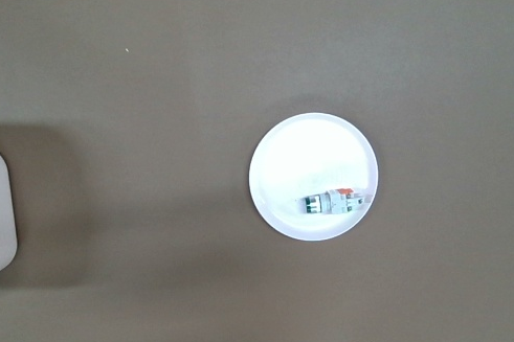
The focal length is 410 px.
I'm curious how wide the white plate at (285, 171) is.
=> 0.188 meters.
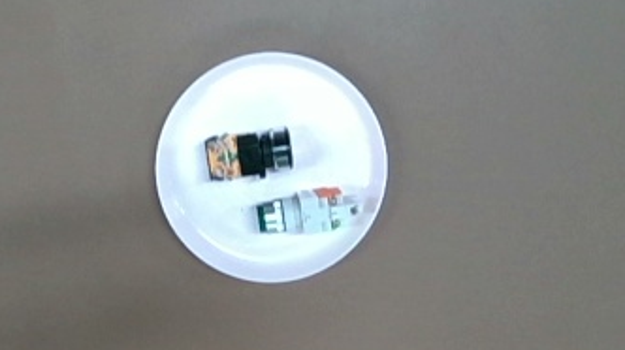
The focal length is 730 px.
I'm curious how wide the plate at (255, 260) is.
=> 0.187 meters.
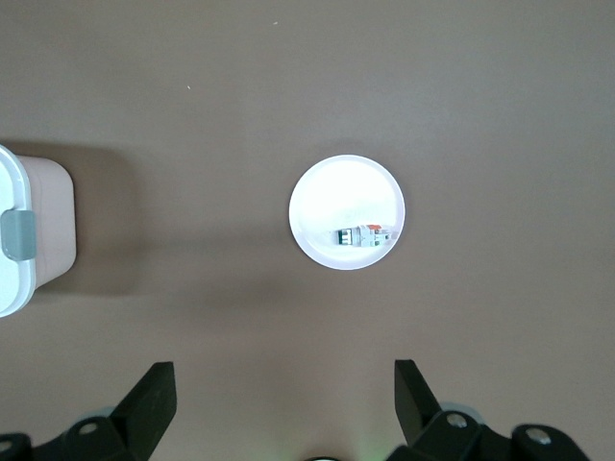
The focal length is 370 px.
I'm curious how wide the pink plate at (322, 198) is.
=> 0.187 meters.
